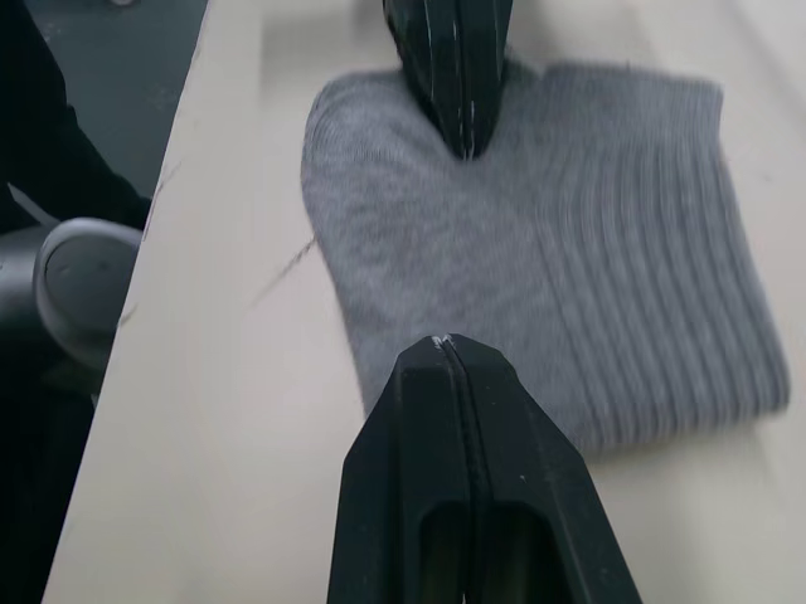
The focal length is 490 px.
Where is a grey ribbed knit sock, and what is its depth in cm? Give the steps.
Position in the image: (583, 251)
Edge pixels: (339, 294), (735, 206)
Size in pixels = √((735 - 339)² + (294 - 206)²) = 406 px
Actual size ≈ 10.6 cm
Distance from the camera = focal length × actual size / size in pixels = 490 × 10.6 / 406 = 12.8 cm
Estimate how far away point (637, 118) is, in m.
0.141
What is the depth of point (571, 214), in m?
0.125
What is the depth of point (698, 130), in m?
0.142
